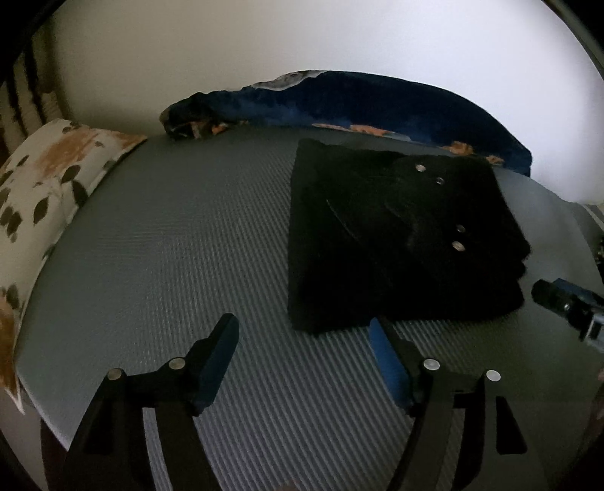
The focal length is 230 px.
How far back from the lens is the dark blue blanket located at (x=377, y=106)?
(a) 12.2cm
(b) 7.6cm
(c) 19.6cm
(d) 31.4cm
(d) 31.4cm
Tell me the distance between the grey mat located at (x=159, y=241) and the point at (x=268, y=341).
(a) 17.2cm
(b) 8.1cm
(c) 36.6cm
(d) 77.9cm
(a) 17.2cm
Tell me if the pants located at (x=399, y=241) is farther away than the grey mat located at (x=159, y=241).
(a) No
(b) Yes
(a) No
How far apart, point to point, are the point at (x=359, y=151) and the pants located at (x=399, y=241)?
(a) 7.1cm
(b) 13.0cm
(b) 13.0cm
